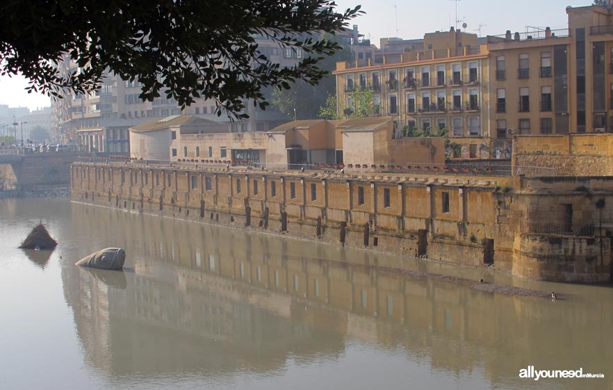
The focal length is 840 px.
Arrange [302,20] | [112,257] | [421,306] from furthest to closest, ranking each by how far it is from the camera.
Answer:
[112,257] → [421,306] → [302,20]

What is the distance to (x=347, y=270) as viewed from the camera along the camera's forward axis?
3791 cm

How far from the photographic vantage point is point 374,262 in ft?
129

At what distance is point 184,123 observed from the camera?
7319cm

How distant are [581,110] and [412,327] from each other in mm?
30730

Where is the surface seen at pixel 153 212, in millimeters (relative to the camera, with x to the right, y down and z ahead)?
(-12196, 1383, 66688)

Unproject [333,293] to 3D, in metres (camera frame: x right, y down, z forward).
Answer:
(1.12, 4.01, 34.06)

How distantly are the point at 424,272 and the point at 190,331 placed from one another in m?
11.7

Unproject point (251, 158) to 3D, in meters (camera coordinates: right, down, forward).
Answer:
(-4.12, -2.70, 62.50)

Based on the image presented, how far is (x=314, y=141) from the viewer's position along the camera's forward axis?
5719 cm

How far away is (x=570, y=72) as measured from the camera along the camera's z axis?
178 feet

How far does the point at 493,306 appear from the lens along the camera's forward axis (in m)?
30.1

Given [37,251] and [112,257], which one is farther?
[37,251]

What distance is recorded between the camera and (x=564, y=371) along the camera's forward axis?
2352 centimetres

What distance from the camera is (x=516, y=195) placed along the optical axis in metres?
33.3

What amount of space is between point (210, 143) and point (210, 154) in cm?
90

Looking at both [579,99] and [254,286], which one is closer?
[254,286]

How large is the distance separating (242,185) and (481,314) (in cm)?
2853

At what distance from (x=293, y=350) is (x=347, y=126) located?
28211 millimetres

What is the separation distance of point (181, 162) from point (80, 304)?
3706cm

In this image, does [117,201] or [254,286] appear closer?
[254,286]

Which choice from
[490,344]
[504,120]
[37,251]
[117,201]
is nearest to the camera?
[490,344]

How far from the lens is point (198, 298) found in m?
34.2
